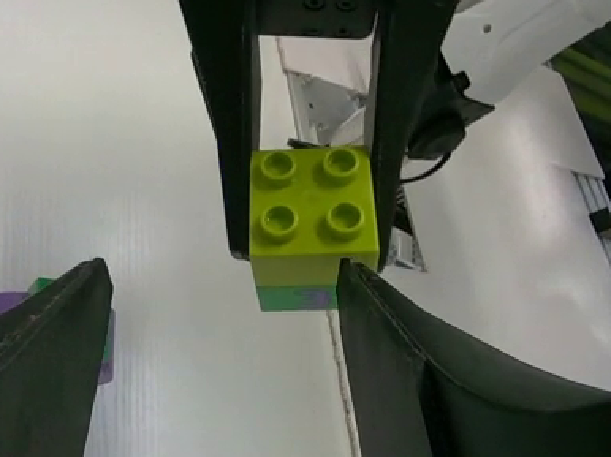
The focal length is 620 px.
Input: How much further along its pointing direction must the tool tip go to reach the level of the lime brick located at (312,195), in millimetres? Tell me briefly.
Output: Looks like 22 mm.
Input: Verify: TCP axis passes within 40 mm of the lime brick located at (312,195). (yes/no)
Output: yes
